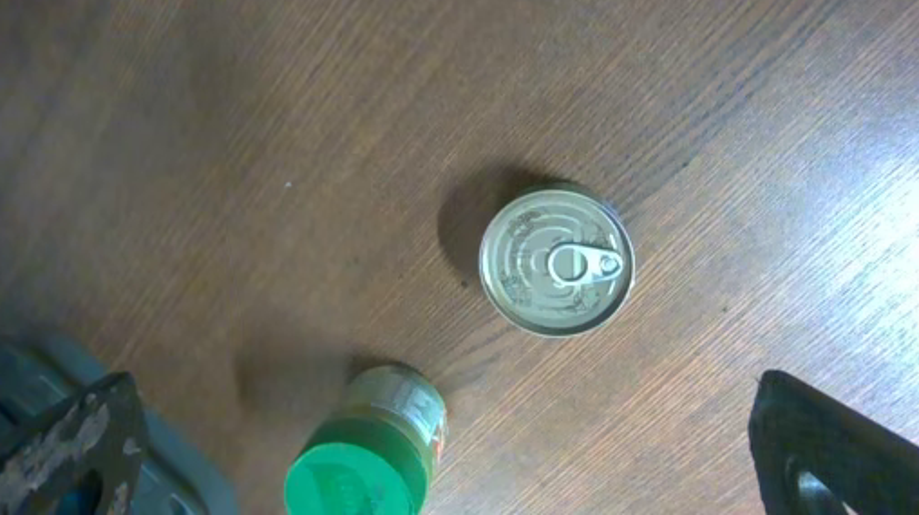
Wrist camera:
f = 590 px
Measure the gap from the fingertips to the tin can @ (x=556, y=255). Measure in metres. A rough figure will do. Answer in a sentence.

I'd put it at 0.20 m.

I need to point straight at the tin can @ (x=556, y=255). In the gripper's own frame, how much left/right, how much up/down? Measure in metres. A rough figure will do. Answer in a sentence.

Move the gripper 0.05 m right and 0.08 m down.

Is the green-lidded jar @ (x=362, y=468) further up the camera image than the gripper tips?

No.

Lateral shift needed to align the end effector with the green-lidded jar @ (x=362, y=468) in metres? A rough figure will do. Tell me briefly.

Should be 0.04 m left.

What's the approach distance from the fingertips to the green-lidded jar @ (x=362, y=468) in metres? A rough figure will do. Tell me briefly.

Roughly 0.12 m.

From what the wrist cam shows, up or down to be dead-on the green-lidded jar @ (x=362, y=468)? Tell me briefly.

Looks like down.

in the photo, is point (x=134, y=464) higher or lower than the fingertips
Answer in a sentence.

Point (x=134, y=464) is lower in the photo.

